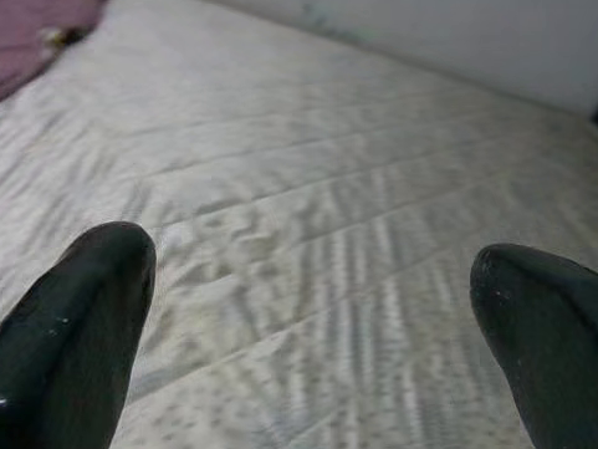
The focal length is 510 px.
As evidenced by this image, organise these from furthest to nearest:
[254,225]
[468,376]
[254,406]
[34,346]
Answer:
[254,225] → [468,376] → [254,406] → [34,346]

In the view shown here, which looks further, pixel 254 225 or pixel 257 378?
pixel 254 225

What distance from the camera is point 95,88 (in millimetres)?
784

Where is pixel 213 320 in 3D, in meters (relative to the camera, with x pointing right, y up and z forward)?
(-0.086, -0.097, 0.503)

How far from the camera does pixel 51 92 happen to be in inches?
29.09

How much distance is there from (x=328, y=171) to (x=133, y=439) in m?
0.510

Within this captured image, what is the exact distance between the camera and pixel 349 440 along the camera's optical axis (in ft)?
1.456

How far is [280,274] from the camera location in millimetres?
582

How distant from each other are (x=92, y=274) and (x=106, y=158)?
0.628 meters

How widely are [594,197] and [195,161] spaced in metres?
0.820

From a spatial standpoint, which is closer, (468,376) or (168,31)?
(468,376)

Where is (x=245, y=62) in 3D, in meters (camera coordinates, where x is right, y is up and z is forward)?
(-0.110, 0.331, 1.029)

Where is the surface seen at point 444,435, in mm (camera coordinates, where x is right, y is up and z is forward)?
(138, -201, 478)

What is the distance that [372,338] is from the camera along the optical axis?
54.5 centimetres

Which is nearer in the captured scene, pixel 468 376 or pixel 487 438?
pixel 487 438

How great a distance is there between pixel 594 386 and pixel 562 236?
89.9 cm

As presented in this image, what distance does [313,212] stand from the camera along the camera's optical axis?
69.6 centimetres

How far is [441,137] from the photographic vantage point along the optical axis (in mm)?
1038

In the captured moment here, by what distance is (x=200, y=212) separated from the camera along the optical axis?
2.053ft

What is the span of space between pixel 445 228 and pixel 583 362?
0.726 metres

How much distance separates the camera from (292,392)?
0.465m

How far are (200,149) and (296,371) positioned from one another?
383 millimetres

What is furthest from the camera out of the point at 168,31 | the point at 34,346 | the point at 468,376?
the point at 168,31
